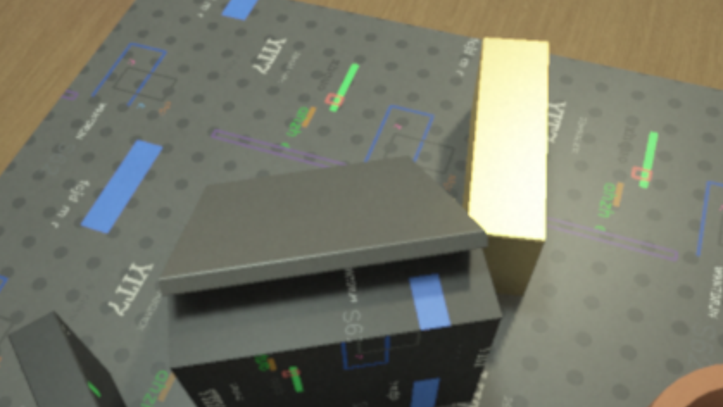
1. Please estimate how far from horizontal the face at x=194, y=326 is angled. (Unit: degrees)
0 degrees
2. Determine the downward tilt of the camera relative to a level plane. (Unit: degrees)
54 degrees
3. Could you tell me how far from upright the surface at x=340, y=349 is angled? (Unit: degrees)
2 degrees
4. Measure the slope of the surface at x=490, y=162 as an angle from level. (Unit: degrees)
0 degrees
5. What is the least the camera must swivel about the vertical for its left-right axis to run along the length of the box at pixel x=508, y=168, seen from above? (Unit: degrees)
82 degrees
